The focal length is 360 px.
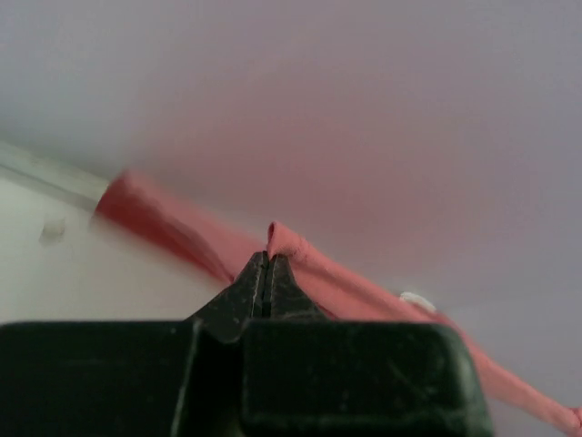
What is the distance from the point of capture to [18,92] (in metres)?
0.393

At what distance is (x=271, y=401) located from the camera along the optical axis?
0.104ft

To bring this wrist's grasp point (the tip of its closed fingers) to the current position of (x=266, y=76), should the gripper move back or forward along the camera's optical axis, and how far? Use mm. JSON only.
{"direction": "forward", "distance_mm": 208}

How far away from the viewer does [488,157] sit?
0.443 meters

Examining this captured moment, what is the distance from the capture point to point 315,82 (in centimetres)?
36.0

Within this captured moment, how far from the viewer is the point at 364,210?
22.68 inches

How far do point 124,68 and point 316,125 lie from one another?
212 mm

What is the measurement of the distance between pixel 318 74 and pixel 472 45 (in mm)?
139

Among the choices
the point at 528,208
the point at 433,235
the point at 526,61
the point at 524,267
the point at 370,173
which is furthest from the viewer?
the point at 524,267

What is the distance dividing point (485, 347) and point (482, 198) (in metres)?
0.508

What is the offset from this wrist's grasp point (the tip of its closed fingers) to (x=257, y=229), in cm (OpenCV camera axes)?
(-4.3, -0.2, 51.3)

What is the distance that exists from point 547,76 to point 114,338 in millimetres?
431

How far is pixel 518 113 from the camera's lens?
0.377 m

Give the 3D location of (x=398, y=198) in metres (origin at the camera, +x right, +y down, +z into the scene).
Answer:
(0.173, -0.035, 0.539)

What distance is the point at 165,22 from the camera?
31.1 centimetres

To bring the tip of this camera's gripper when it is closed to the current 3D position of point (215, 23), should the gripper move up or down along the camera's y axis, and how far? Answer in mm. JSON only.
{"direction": "up", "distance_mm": 190}

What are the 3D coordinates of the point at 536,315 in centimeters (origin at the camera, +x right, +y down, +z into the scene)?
(57.3, 21.2, 80.2)

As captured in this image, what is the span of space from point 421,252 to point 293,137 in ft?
1.316

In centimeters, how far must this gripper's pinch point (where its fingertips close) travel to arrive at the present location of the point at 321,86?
26.9

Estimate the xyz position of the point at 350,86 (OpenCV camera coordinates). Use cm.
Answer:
(6.8, -13.8, 36.3)

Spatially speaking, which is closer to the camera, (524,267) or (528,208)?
(528,208)

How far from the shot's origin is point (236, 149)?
0.462m

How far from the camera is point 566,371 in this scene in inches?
28.77

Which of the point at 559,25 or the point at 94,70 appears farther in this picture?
the point at 94,70

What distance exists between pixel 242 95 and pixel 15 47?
8.72 inches

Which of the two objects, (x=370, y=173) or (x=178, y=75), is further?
(x=370, y=173)

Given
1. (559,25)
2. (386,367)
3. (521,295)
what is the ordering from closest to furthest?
1. (386,367)
2. (559,25)
3. (521,295)
